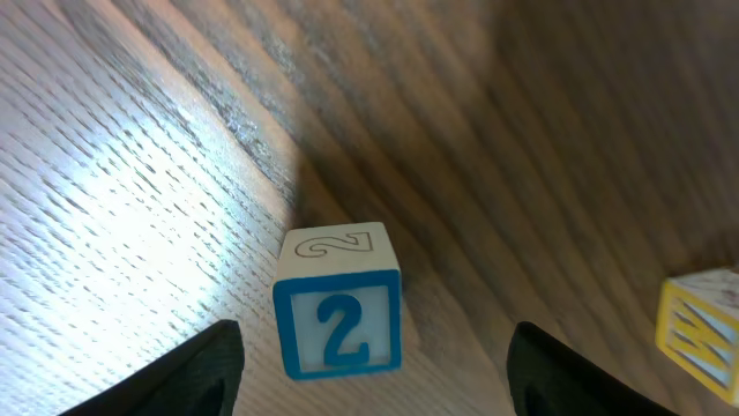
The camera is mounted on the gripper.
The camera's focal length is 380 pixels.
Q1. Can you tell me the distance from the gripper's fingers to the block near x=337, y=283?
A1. The fingertips are 2.0 cm from the block near x=337, y=283.

